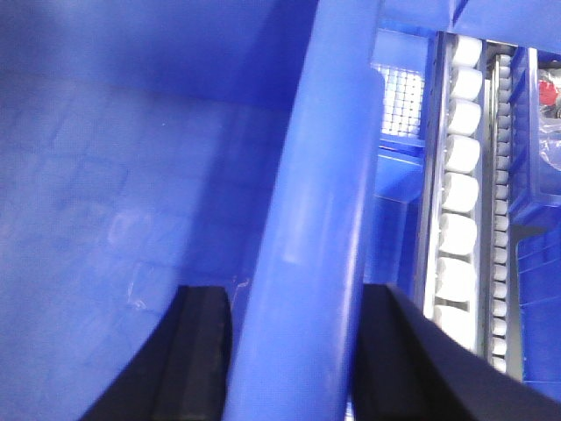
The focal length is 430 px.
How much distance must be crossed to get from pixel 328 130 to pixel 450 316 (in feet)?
0.794

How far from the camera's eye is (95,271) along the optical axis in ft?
0.878

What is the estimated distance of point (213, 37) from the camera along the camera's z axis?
25.4 cm

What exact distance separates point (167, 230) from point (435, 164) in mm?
226

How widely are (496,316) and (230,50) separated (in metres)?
0.758

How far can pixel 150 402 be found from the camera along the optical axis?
72 mm

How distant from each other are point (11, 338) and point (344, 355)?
0.256 metres

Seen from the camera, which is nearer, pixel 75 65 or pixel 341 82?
pixel 341 82

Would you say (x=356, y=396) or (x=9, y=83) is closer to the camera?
(x=356, y=396)

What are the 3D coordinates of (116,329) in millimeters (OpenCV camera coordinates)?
(-96, 78, 256)

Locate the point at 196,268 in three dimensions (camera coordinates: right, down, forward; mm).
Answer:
(-52, 45, 270)

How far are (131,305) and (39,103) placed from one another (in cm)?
17.0

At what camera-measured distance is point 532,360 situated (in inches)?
27.39

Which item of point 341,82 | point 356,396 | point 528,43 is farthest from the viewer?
point 528,43

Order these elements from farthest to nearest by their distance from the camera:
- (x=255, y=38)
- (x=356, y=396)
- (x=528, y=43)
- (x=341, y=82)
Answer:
1. (x=528, y=43)
2. (x=255, y=38)
3. (x=341, y=82)
4. (x=356, y=396)

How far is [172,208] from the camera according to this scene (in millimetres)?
282

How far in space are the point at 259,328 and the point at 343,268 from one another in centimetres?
2.3

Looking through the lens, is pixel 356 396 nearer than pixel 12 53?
Yes

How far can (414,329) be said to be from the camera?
3.53 inches

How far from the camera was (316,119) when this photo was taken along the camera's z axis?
0.386 ft

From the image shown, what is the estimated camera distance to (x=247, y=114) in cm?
31.1

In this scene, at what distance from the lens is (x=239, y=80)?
284mm

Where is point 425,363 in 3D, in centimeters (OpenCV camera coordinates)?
(2.7, 3.0, 7.9)
